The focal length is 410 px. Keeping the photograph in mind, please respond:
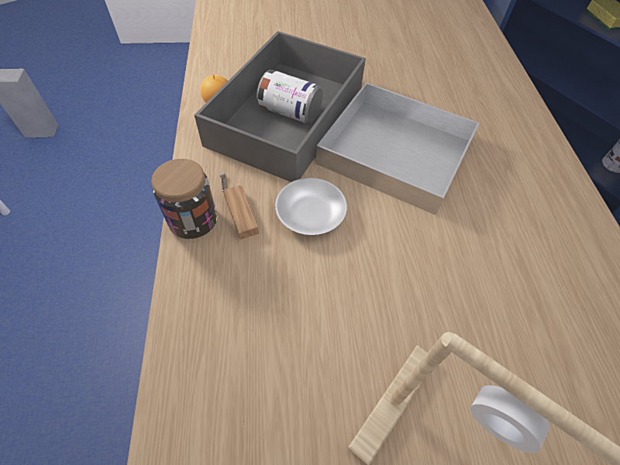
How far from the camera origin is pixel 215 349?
55.8 cm

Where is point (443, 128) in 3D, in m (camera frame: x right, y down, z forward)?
(0.263, -0.205, 0.806)

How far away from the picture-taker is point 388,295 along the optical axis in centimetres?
61.1

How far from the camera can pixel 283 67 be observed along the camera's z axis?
913mm

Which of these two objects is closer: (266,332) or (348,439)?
(348,439)

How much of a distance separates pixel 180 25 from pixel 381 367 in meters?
2.096

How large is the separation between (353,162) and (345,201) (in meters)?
0.074

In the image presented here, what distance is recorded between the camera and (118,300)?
133.4cm

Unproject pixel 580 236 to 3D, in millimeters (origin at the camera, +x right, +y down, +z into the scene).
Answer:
(450, 7, 681)

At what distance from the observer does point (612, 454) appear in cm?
28.5

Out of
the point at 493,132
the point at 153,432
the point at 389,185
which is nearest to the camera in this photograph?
the point at 153,432

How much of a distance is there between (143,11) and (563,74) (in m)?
1.863

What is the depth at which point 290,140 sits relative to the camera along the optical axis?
2.571ft

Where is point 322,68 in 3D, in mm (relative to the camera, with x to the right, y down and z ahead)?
(26, -351, 877)

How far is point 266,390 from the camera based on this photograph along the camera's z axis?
1.742 feet

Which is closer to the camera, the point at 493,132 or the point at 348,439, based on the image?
the point at 348,439

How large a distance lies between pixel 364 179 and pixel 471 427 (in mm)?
410

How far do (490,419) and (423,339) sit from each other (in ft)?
0.747

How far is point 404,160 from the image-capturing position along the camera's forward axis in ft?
2.506

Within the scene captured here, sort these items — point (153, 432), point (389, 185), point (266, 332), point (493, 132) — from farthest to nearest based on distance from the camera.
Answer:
point (493, 132) > point (389, 185) > point (266, 332) > point (153, 432)

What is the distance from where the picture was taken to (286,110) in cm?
77.8

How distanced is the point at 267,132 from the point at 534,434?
2.126ft
